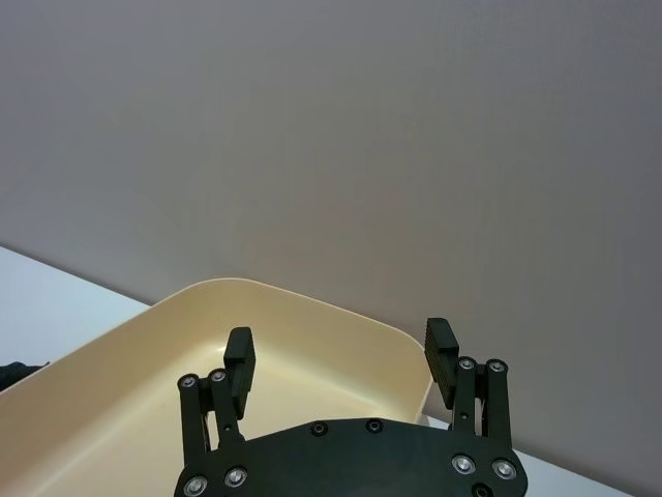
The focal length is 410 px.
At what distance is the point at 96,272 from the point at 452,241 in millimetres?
444

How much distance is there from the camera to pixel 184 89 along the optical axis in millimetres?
340

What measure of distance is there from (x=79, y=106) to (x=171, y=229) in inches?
5.86

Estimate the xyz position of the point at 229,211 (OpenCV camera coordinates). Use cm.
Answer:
(-9.6, -3.4, 37.7)

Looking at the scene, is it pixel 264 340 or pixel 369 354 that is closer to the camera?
pixel 369 354

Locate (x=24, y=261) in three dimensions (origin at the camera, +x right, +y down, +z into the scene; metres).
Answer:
(-0.416, 0.017, 0.541)

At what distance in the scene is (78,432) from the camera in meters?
0.31

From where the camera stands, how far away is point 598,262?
260 mm

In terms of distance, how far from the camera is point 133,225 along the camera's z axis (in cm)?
44.2

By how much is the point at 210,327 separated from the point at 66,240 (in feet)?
0.83

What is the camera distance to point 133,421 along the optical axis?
33.4cm

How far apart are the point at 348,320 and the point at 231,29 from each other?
24.8cm

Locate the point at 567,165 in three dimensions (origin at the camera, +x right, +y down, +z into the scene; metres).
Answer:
(0.142, -0.051, 0.245)

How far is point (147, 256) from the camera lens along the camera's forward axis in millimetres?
457

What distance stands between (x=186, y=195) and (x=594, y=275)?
344 millimetres

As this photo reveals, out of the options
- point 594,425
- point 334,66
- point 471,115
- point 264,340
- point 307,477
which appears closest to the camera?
point 307,477

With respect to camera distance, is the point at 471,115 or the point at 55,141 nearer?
the point at 471,115

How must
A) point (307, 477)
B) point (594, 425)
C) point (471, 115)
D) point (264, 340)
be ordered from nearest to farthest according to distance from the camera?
point (307, 477)
point (471, 115)
point (594, 425)
point (264, 340)

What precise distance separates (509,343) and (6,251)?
638 millimetres

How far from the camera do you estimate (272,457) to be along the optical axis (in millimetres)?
113

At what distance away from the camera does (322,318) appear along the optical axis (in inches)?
14.37

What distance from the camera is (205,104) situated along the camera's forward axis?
337 millimetres

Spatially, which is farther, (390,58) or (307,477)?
(390,58)
